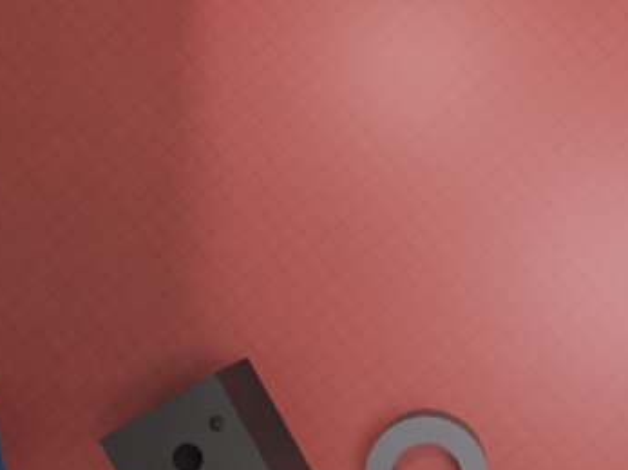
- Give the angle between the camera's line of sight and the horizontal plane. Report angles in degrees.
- 79°
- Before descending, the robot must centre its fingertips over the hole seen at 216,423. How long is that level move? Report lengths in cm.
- 11 cm
